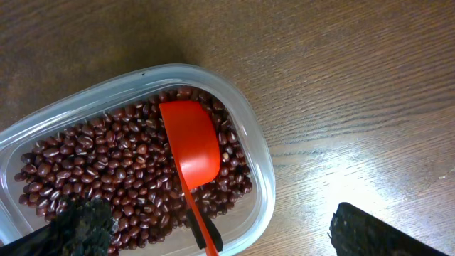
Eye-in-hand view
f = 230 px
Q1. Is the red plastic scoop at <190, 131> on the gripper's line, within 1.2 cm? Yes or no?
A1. No

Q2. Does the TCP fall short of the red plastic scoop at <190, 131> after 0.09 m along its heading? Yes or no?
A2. No

